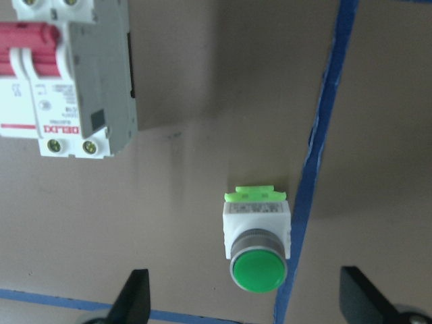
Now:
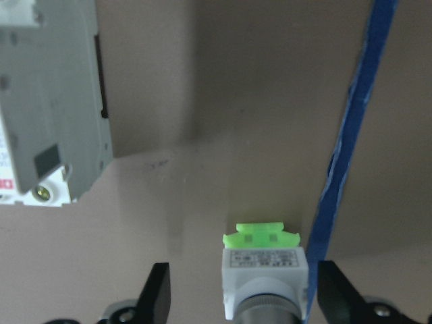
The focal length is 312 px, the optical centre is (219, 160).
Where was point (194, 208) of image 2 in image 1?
[201, 173]
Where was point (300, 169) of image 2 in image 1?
[286, 140]
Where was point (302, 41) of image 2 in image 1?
[286, 37]
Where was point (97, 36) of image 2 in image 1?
[129, 34]
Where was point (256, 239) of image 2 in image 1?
[251, 196]
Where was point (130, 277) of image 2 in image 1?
[148, 234]
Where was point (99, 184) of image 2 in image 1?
[125, 153]
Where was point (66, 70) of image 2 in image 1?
[109, 57]
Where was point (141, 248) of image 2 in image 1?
[158, 208]
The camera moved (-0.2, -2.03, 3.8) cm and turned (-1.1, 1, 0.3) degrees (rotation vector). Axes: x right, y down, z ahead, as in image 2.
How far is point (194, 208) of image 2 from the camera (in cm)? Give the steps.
Same point in image 1: (201, 173)
Lens distortion: small
Corrected for the turn = (201, 173) rotated by (1.1, -1, -0.3) degrees = (196, 167)
Shift in y = 167 - 208 = -41 px
Pixels from centre = 167 - 160 = 7 px
Depth = (focal length * move down - pixels from centre * move ahead) / shift = (312 * (-2.03) - 7 * 3.8) / (-41) = (-633.36 - 26.6) / (-41) = -659.96 / (-41) = 16.1 cm
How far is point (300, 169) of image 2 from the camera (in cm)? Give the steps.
Same point in image 1: (286, 140)
Lens distortion: small
Corrected for the turn = (286, 140) rotated by (1.1, -1, -0.3) degrees = (280, 134)
Shift in y = 134 - 169 = -35 px
Pixels from centre = 134 - 160 = -26 px
Depth = (focal length * move down - pixels from centre * move ahead) / shift = (312 * (-2.03) - (-26) * 3.8) / (-35) = (-633.36 - (-98.8)) / (-35) = -534.56 / (-35) = 15.3 cm
